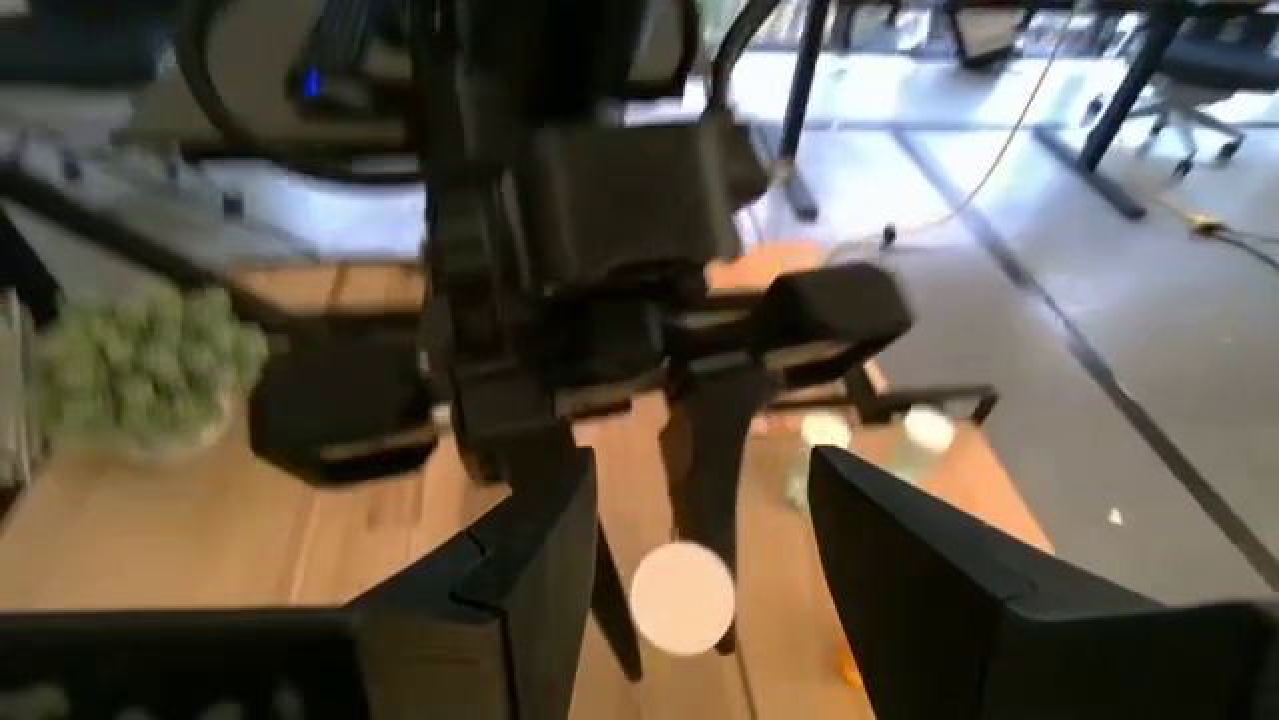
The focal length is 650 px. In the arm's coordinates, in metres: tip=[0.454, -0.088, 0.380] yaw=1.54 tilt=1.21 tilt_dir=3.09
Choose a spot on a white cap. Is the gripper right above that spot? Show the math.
White cap: pixel (930, 429)
Going straight down, the gripper lands at: (679, 646)
Gap right in the image ~ 0.151 m
Gap up in the image ~ 0.171 m
Image right, in the arm's axes = (cos(yaw), sin(yaw)) = (cos(1.54), sin(1.54)) = (0.031, 1.000)
Image up, in the arm's axes = (-sin(yaw), cos(yaw)) = (-1.000, 0.031)
Move = gap right * image right + gap up * image up = 0.151 * (0.031, 1.000) + 0.171 * (-1.000, 0.031) = (-0.166, 0.156) m
Target = tip + move = (0.454, -0.088) + (-0.166, 0.156) = (0.288, 0.068) m
Length of the move = sqrt((-0.166)**2 + 0.156**2) = 0.228 m
Lined up (within 0.02 m)? 0.228 >= 0.02, so no
